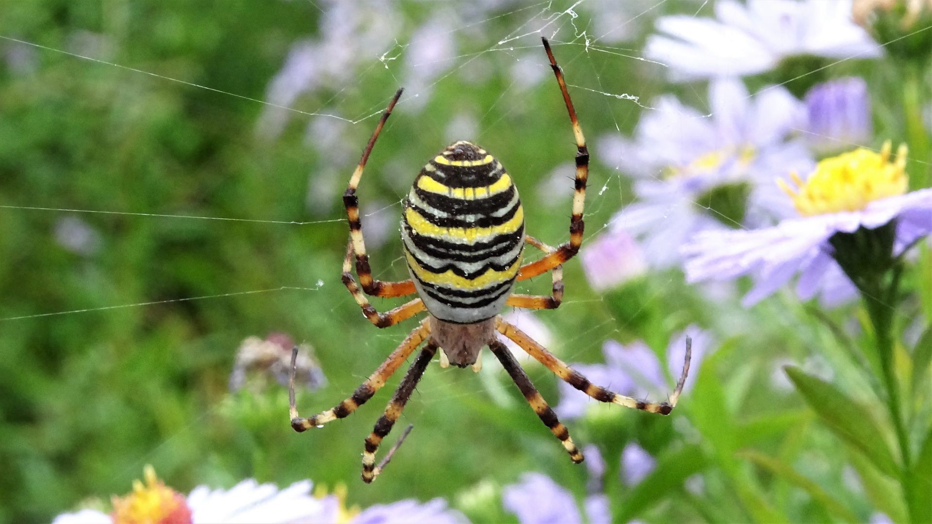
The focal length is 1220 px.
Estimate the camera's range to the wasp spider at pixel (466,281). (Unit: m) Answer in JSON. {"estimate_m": 0.105}
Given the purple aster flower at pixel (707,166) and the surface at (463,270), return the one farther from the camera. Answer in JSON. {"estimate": "purple aster flower at pixel (707,166)"}
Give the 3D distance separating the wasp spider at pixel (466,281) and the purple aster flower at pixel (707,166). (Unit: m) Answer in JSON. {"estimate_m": 0.044}
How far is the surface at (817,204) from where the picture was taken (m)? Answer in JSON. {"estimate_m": 0.109}
